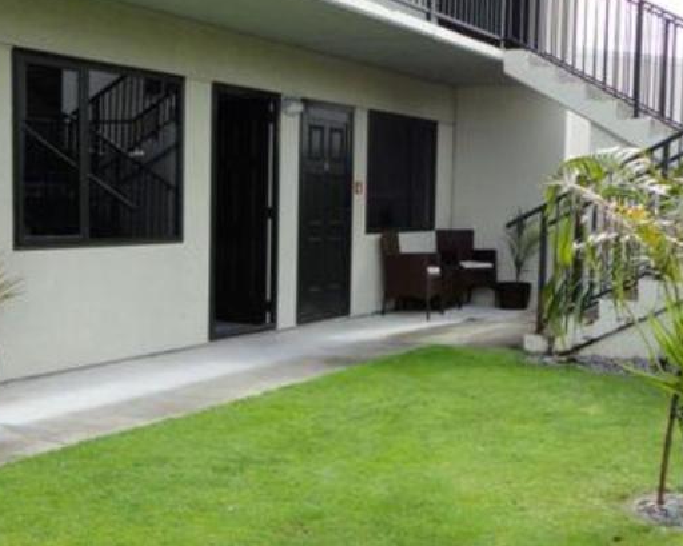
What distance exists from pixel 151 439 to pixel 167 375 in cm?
214

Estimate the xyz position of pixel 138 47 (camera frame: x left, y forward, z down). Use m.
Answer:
(1.71, 8.62, -1.90)

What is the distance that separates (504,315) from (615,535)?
27.2 ft

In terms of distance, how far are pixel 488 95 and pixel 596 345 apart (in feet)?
18.7

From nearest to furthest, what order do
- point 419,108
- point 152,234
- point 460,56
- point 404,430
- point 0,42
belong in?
point 404,430 < point 0,42 < point 152,234 < point 460,56 < point 419,108

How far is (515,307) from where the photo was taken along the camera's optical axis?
13375 mm

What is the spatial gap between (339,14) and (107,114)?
213 cm

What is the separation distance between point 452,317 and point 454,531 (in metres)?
8.03

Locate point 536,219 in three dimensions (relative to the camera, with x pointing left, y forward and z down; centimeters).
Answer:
(-258, 1329, -70)

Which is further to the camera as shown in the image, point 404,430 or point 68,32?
point 68,32

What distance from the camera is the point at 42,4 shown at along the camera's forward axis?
7713 mm

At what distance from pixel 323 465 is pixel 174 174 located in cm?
439

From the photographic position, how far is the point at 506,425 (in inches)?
254

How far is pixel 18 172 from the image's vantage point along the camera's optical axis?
764 cm

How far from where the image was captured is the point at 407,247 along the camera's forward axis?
43.1 ft

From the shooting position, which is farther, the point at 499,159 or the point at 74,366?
the point at 499,159

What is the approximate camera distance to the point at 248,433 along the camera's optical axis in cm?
616

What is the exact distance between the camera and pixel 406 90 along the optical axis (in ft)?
42.6

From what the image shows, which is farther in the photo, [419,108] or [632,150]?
[419,108]

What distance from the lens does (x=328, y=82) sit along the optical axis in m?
11.4

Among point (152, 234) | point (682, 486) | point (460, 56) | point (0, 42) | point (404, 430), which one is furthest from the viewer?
point (460, 56)

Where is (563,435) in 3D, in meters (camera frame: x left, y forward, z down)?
(-1.38, 6.23, 1.01)

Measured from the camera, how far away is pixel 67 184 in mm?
8090
